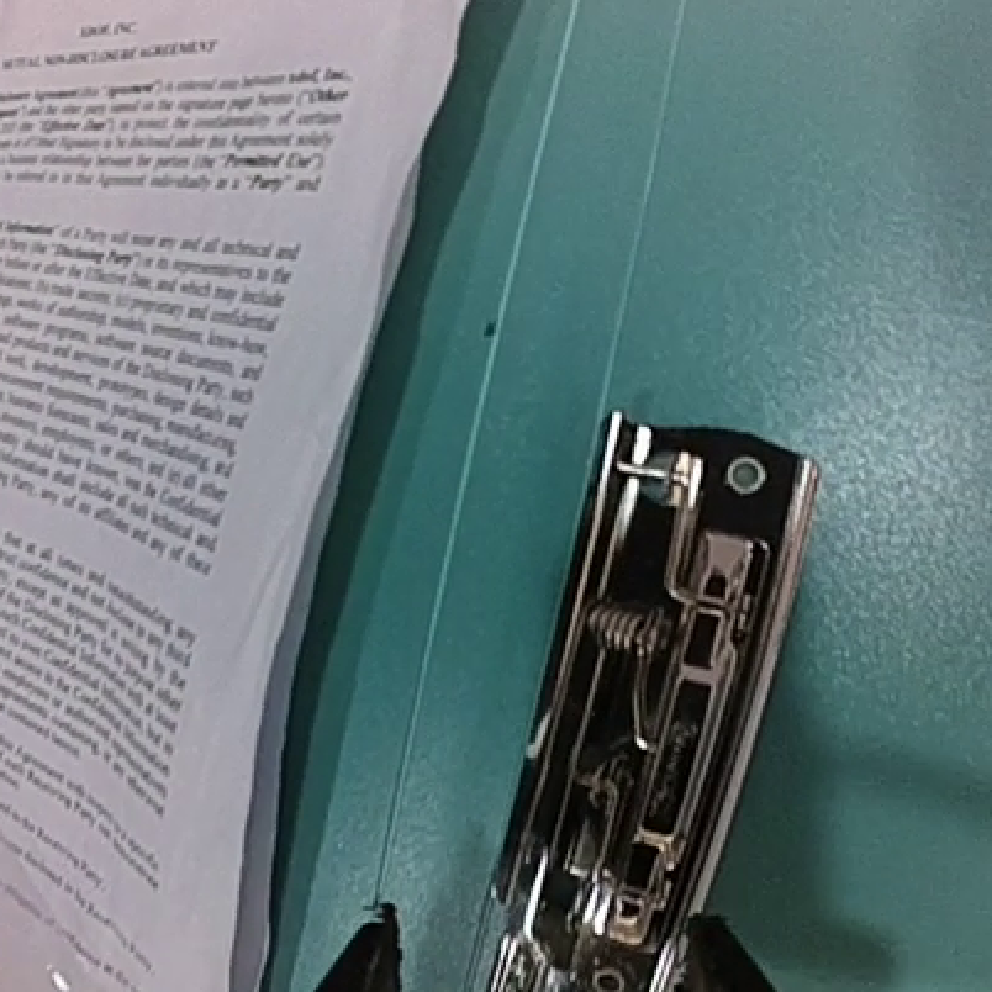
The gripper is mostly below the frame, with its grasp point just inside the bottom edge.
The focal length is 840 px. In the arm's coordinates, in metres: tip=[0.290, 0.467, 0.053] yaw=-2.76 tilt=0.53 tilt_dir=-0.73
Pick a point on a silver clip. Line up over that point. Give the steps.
Silver clip: pixel (662, 726)
Spot straight below the gripper: (590, 870)
Error right in the image: about 0.011 m
Error up in the image: about 0.022 m
Image right, in the arm's axes = (cos(yaw), sin(yaw)) = (cos(-2.76), sin(-2.76)) = (-0.928, -0.372)
Image up, in the arm's axes = (-sin(yaw), cos(yaw)) = (0.372, -0.928)
Move = error right * image right + error up * image up = 0.011 * (-0.928, -0.372) + 0.022 * (0.372, -0.928) = (-0.002, -0.025) m
New position = tip + move = (0.290, 0.467) + (-0.002, -0.025) = (0.288, 0.442) m
Length of the move = sqrt((-0.002)^2 + (-0.025)^2) = 0.025 m
Already lined up (within 0.02 m)? 0.025 >= 0.02, so no
